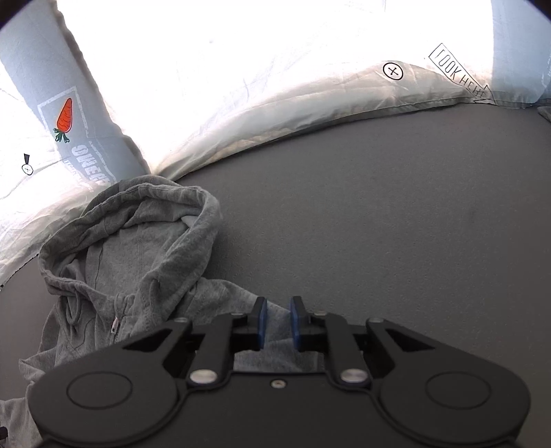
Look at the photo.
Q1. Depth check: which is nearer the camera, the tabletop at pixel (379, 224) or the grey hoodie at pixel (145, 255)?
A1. tabletop

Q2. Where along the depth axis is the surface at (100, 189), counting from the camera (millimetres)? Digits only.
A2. 342

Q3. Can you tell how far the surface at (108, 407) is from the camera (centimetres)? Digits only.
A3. 3.7

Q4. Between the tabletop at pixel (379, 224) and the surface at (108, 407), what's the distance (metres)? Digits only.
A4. 0.202

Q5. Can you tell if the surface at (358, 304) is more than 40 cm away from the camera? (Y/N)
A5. N.

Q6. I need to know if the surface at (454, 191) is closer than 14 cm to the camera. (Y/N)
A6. N.

